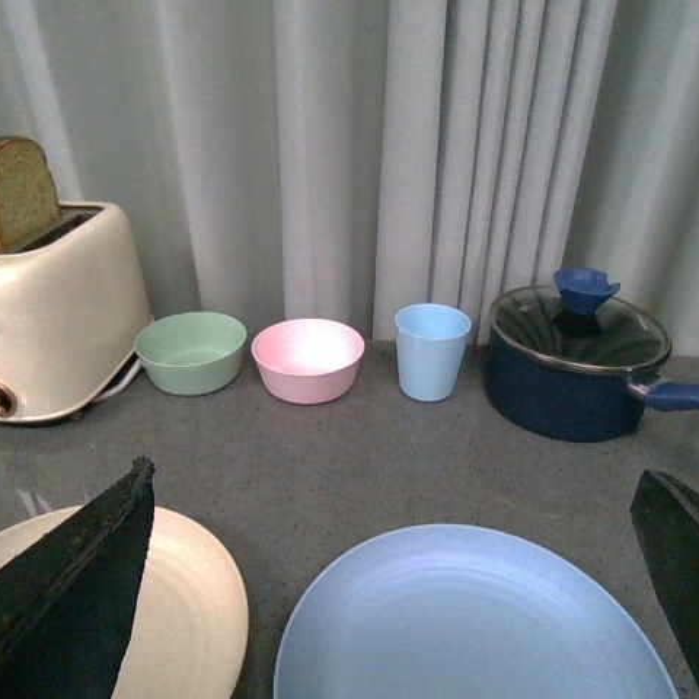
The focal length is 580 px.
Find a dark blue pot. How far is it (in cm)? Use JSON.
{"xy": [571, 377], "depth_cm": 51.2}
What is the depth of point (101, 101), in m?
0.621
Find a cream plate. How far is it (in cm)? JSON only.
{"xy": [188, 597], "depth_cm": 38.7}
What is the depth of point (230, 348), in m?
0.664
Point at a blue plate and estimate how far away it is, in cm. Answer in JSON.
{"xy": [472, 628], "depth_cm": 37.6}
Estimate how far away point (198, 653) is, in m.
0.354
